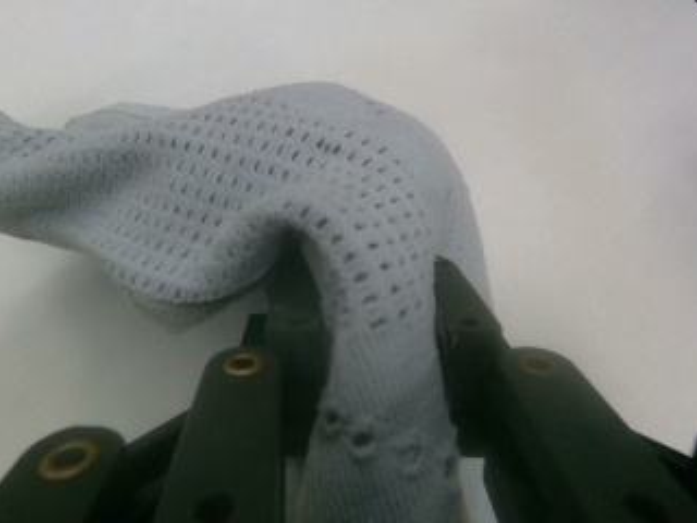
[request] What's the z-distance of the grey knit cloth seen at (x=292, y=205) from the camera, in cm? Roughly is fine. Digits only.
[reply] 8
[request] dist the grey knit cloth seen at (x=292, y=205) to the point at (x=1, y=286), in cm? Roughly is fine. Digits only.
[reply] 18
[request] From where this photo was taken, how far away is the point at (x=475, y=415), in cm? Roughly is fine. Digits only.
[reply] 8
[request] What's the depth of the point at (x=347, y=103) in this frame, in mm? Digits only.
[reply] 102
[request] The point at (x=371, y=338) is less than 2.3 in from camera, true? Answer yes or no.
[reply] No
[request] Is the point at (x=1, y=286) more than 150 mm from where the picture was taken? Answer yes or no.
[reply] Yes
